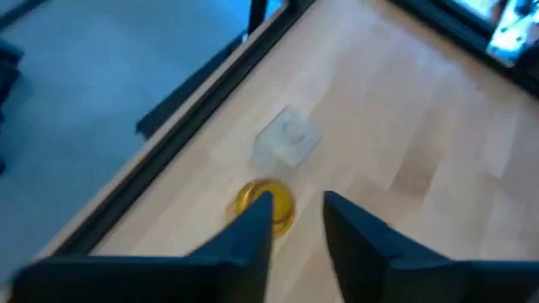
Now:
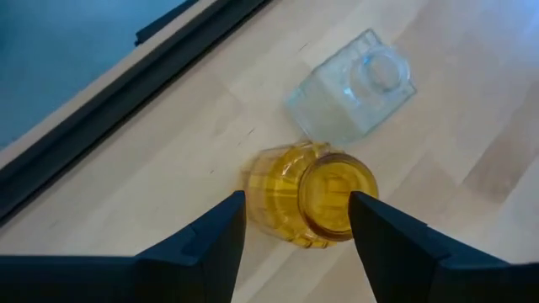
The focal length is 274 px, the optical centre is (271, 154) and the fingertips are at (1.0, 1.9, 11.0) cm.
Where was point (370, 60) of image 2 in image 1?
[286, 126]
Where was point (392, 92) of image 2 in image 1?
[301, 143]
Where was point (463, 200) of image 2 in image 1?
[393, 201]
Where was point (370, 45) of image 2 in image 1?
[285, 118]
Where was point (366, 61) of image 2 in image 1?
[284, 128]
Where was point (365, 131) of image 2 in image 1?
[295, 166]
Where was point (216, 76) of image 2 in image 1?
[202, 148]
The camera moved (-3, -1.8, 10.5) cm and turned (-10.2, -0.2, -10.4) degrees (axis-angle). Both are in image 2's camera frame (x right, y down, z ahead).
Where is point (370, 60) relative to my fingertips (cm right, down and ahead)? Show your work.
In image 1: (286, 126)
Lens distortion: small
Without the rotation = (286, 126) rotated by (10.2, 0.2, 10.4) degrees = (297, 79)
Parallax in x = 297 − 370 = -73 px
Pixels from centre = 297 − 271 = 26 px
Depth = (focal length × move right − pixels from centre × move ahead) / parallax = (274 × (-3) − 26 × 10.5) / (-73) = (-822 − 273) / (-73) = -1095 / (-73) = 15.0 cm
Right of the camera = (x − centre x) × depth / focal length = (370 − 271) × 15.0 / 274 = 5.4 cm
Down from the camera = (y − centre y) × depth / focal length = (60 − 154) × 15.0 / 274 = -5.1 cm
From the fingertips = (right, down, depth) − fingertips = (5.4, -5.1, 15.0) − (1.0, 1.9, 11.0) = (4.4, -7.0, 4.0) cm
Between the fingers? no
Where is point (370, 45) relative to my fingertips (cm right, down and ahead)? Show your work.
In image 1: (285, 118)
Lens distortion: small
Without the rotation = (285, 118) rotated by (10.2, 0.2, 10.4) degrees = (298, 70)
Parallax in x = 298 − 370 = -72 px
Pixels from centre = 298 − 271 = 27 px
Depth = (focal length × move right − pixels from centre × move ahead) / parallax = (274 × (-3) − 27 × 10.5) / (-72) = (-822 − 283.5) / (-72) = -1105.5 / (-72) = 15.4 cm
Right of the camera = (x − centre x) × depth / focal length = (370 − 271) × 15.4 / 274 = 5.6 cm
Down from the camera = (y − centre y) × depth / focal length = (45 − 154) × 15.4 / 274 = -6.1 cm
From the fingertips = (right, down, depth) − fingertips = (5.6, -6.1, 15.4) − (1.0, 1.9, 11.0) = (4.6, -8.0, 4.4) cm
Between the fingers? no
